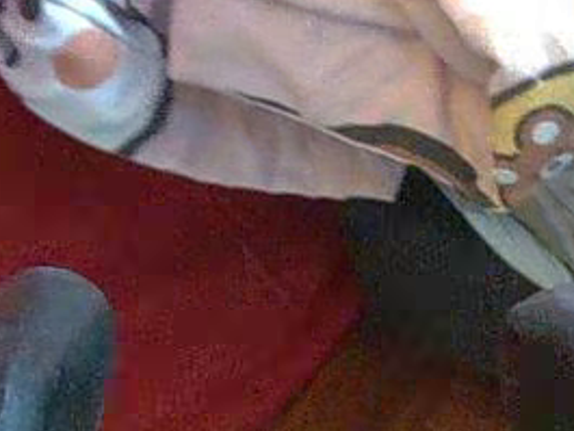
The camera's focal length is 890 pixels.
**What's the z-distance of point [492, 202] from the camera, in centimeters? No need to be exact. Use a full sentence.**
In camera coordinates, point [492, 202] has a depth of 34 cm.

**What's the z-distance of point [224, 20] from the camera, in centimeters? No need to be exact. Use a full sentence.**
In camera coordinates, point [224, 20] has a depth of 36 cm.

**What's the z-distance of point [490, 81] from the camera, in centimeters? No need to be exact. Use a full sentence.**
In camera coordinates, point [490, 81] has a depth of 30 cm.

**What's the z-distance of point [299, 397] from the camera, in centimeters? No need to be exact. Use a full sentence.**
In camera coordinates, point [299, 397] has a depth of 72 cm.

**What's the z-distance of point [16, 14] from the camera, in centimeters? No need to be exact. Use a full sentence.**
In camera coordinates, point [16, 14] has a depth of 37 cm.

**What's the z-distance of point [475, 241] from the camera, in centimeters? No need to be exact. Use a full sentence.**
In camera coordinates, point [475, 241] has a depth of 50 cm.

